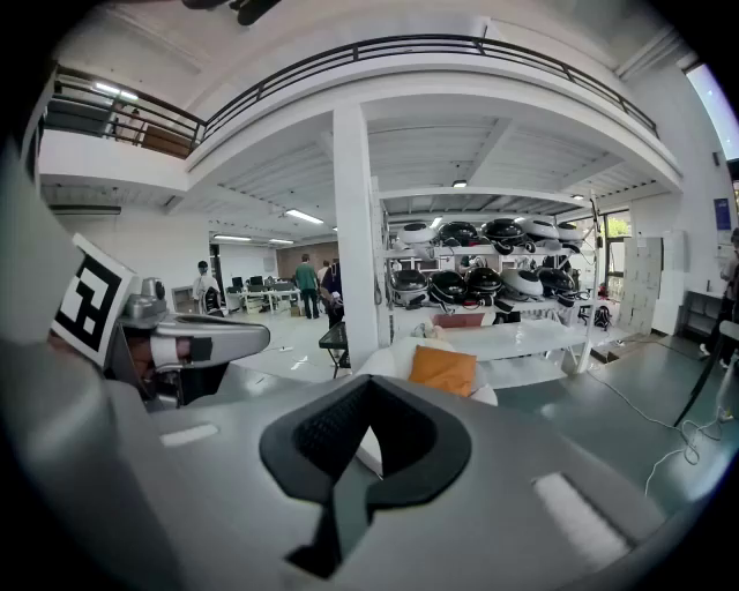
depth order the spot at x=271, y=358 vs the spot at x=283, y=319 - farther: The spot at x=283, y=319
front-most of the spot at x=489, y=301, the spot at x=222, y=255: The spot at x=489, y=301
the spot at x=237, y=391 depth value: 4.4ft
